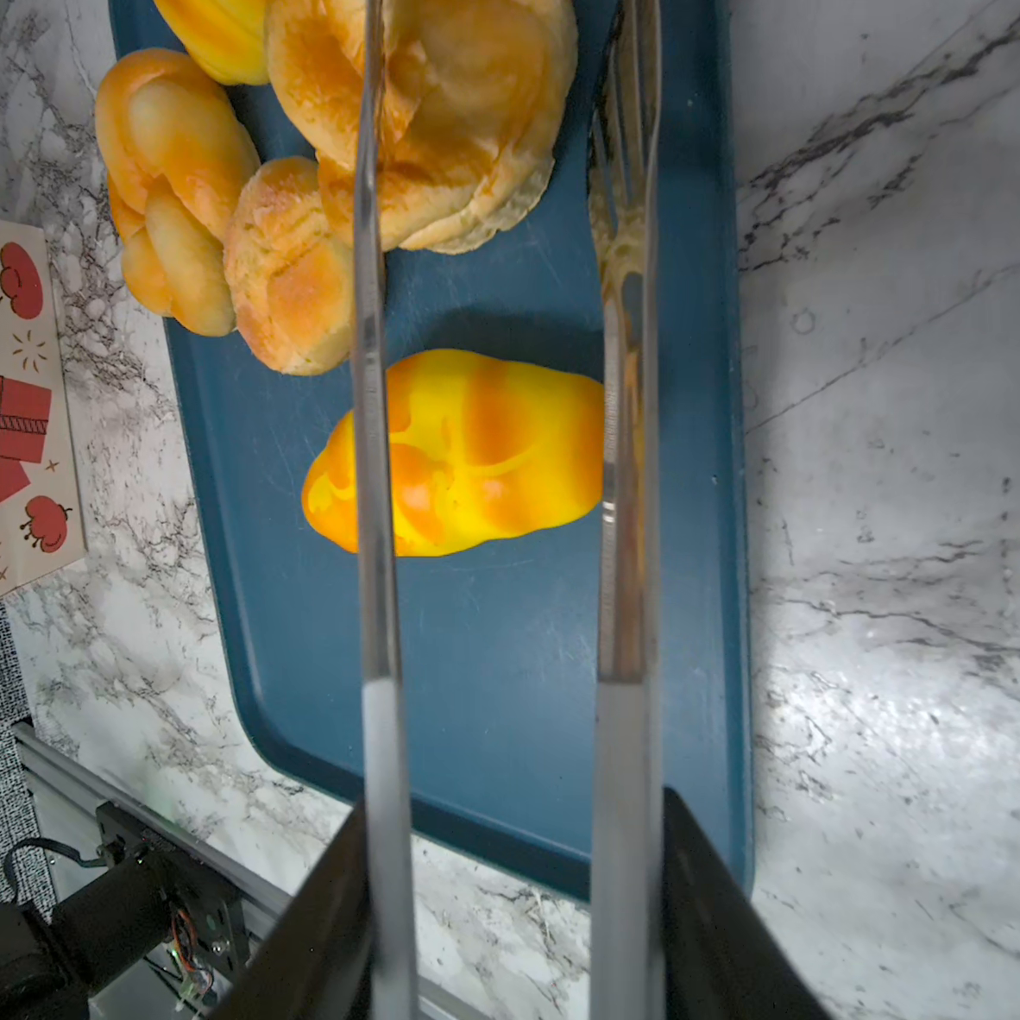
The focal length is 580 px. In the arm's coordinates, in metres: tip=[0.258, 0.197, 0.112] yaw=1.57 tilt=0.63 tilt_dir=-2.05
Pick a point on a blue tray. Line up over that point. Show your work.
Blue tray: pixel (497, 606)
Spot straight below the gripper: (517, 833)
Gap right in the image ≈ -0.072 m
Gap up in the image ≈ -0.008 m, after correcting for the viewing angle (in raw pixels, the point is above the landing spot)
Image right, in the arm's axes = (cos(yaw), sin(yaw)) = (cos(1.57), sin(1.57)) = (0.001, 1.000)
Image up, in the arm's axes = (-sin(yaw), cos(yaw)) = (-1.000, 0.001)
Move = gap right × image right + gap up × image up = -0.072 × (0.001, 1.000) + (-0.008) × (-1.000, 0.001) = (0.008, -0.072) m
Target = tip + move = (0.258, 0.197) + (0.008, -0.072) = (0.266, 0.125) m
Distance to move = √(0.008² + (-0.072)²) = 0.072 m
Already lined up (within 0.02 m)? 0.072 ≥ 0.02, so no
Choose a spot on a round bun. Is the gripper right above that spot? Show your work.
Round bun: pixel (285, 253)
Spot straight below the gripper: (517, 833)
Gap right in the image ≈ -0.126 m
Gap up in the image ≈ 0.106 m
Image right, in the arm's axes = (cos(yaw), sin(yaw)) = (cos(1.57), sin(1.57)) = (0.001, 1.000)
Image up, in the arm's axes = (-sin(yaw), cos(yaw)) = (-1.000, 0.001)
Move = gap right × image right + gap up × image up = -0.126 × (0.001, 1.000) + 0.106 × (-1.000, 0.001) = (-0.106, -0.126) m
Target = tip + move = (0.258, 0.197) + (-0.106, -0.126) = (0.152, 0.071) m
Distance to move = √((-0.106)² + (-0.126)²) = 0.165 m
Lined up (within 0.02 m)? 0.165 ≥ 0.02, so no
